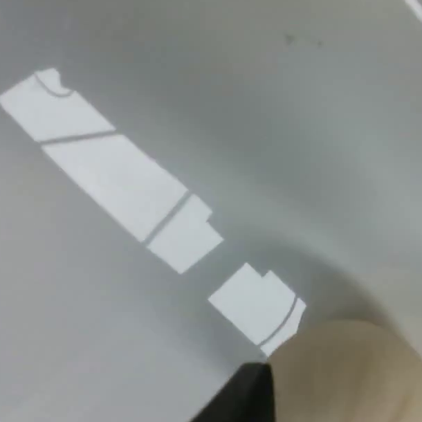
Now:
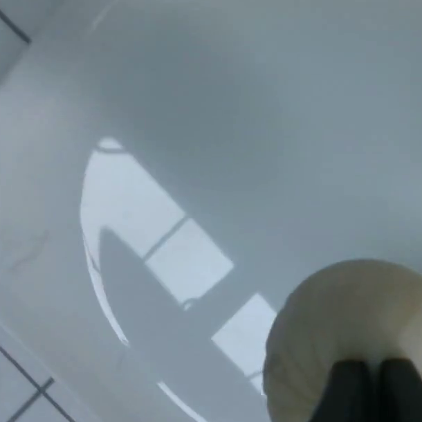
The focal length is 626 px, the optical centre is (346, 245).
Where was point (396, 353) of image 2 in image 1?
moved
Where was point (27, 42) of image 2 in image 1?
out of view
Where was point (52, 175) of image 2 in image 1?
out of view
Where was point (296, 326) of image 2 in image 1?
moved
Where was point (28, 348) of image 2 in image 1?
out of view
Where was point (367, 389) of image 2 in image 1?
on the gripper
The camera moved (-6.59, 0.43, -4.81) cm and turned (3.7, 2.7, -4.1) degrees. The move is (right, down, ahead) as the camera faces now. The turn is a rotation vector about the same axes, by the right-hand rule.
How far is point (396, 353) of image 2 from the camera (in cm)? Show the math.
In image 1: it moved, so can't triangulate
Depth by eye ≈ 11.4 cm
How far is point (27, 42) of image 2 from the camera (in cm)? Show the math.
In image 1: out of view, so can't triangulate
Depth by eye ≈ 24.7 cm
